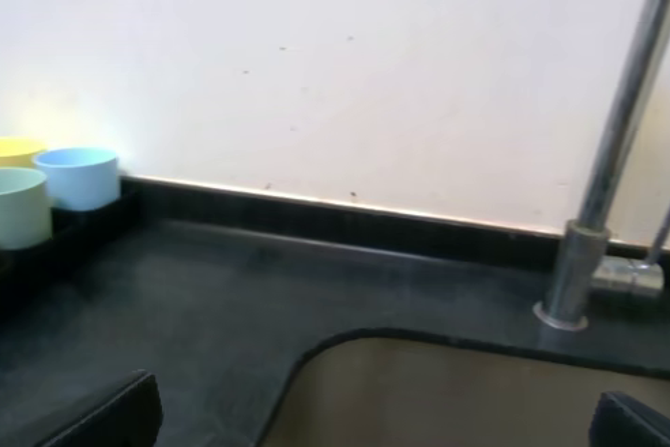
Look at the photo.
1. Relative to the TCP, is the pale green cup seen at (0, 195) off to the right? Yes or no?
No
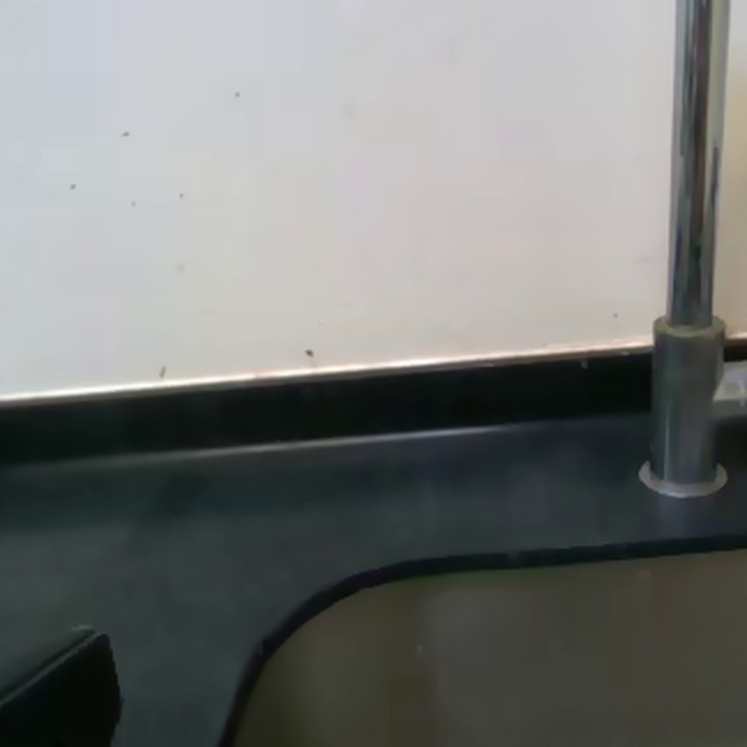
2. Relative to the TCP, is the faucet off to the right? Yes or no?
Yes
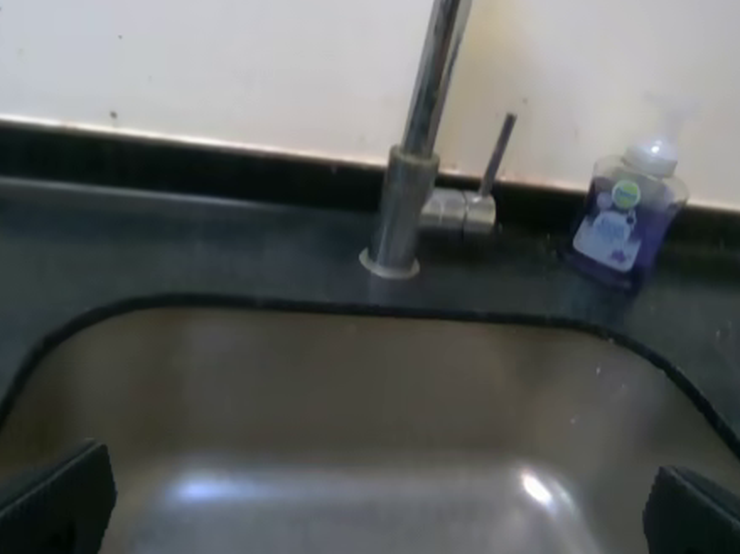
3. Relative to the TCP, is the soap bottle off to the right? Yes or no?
Yes
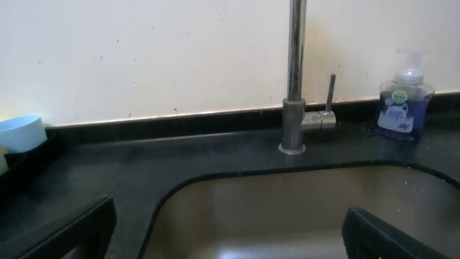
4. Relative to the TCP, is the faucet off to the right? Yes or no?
Yes
